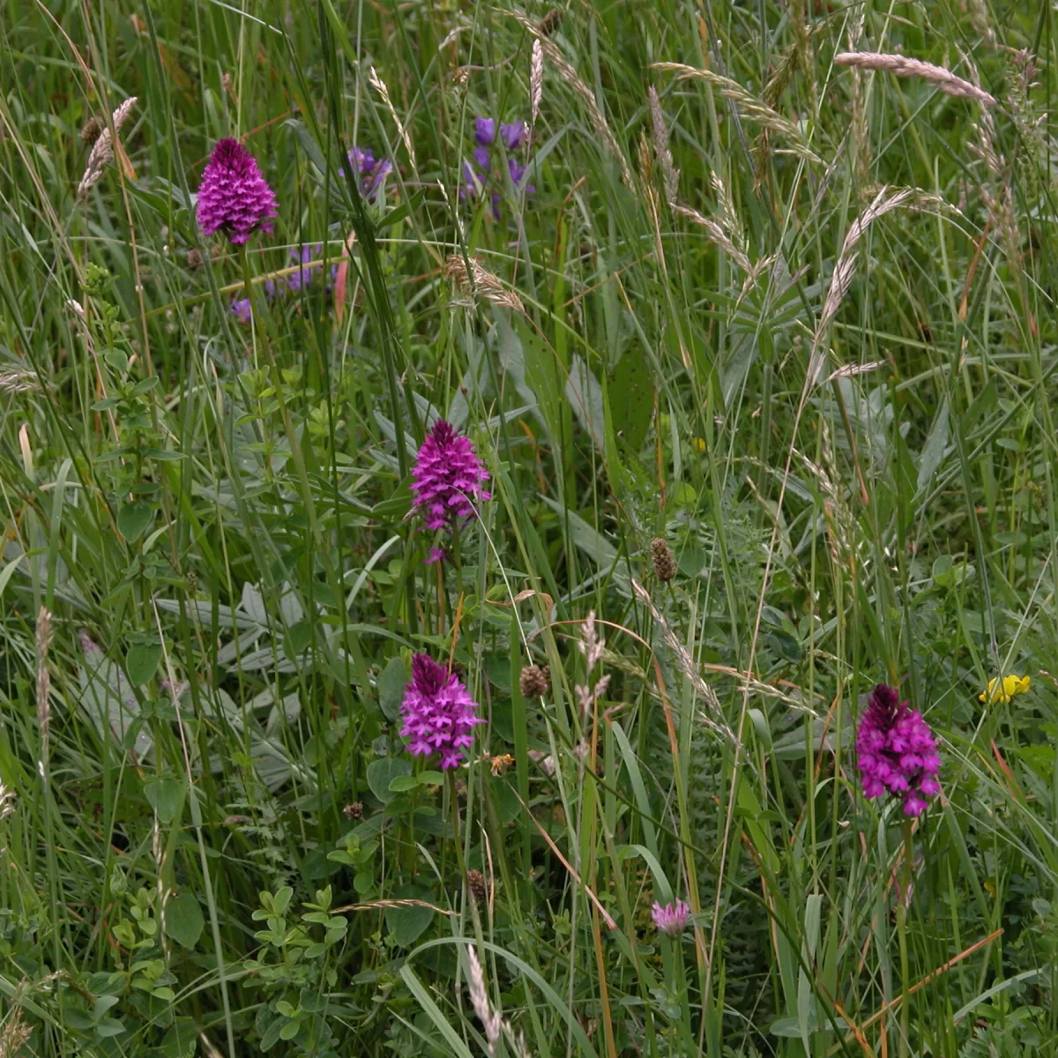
Prompt: Need the bigger of the green leaf located at (391,688) and the purple orchid floret located at (897,751).
Response: The purple orchid floret.

Prompt: which one is more distant the purple orchid floret located at (897,751) or the green leaf located at (391,688)
Response: The green leaf.

Prompt: Let me know the depth of the dried grass stalk located at (851,254). (in centimeters)
Response: 87.3 cm.

Prompt: What's the purple orchid floret located at (897,751)'s width, in centimeters?
Response: 3.1 cm.

